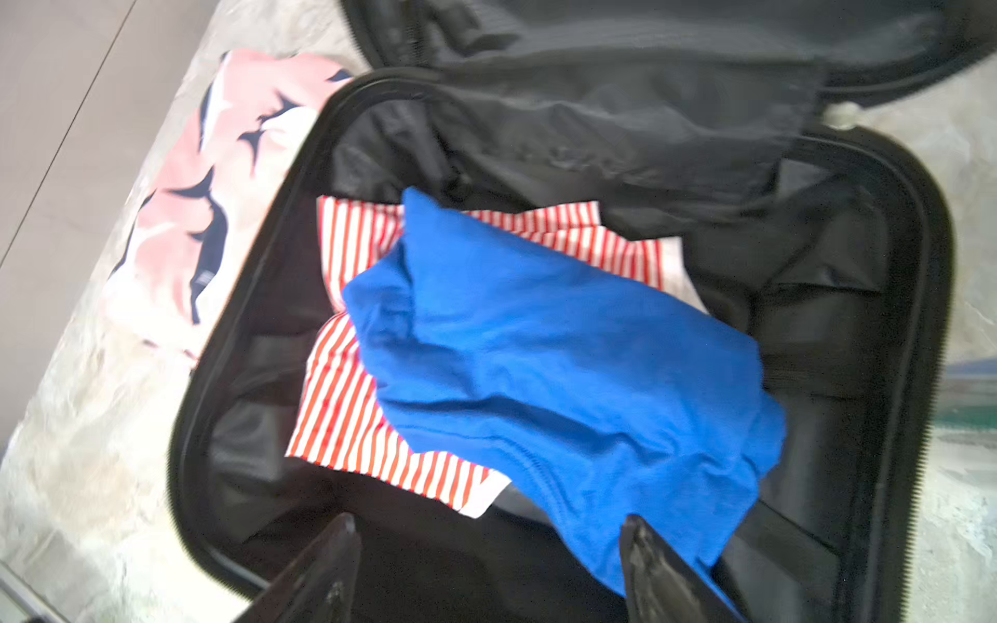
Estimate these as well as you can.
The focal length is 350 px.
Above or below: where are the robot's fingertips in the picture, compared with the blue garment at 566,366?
below

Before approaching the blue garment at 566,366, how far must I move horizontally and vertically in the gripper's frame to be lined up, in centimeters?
5.7 to the right; 3.0 down

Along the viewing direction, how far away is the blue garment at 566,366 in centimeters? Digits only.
22.1

